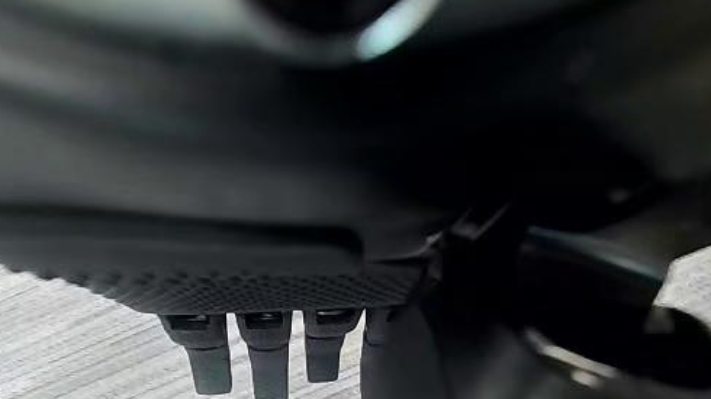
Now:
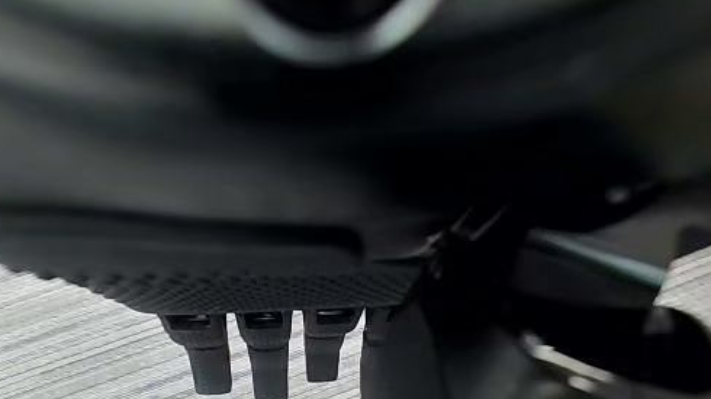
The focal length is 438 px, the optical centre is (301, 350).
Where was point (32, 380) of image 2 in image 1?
[103, 351]
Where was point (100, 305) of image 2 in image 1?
hidden
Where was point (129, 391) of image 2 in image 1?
hidden
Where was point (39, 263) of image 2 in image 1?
on the gripper
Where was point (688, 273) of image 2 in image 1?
out of view
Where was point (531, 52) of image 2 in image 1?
on the gripper
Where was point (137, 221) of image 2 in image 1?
on the gripper
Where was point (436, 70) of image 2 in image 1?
on the gripper
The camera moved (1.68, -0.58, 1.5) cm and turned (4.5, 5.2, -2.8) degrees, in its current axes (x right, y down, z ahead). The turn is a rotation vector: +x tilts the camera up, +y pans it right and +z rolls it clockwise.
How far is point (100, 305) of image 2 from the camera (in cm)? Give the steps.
Match in image 1: hidden, so can't triangulate
Depth: about 61.0 cm
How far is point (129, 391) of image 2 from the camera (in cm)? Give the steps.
Match in image 1: hidden, so can't triangulate
Depth: about 57.7 cm
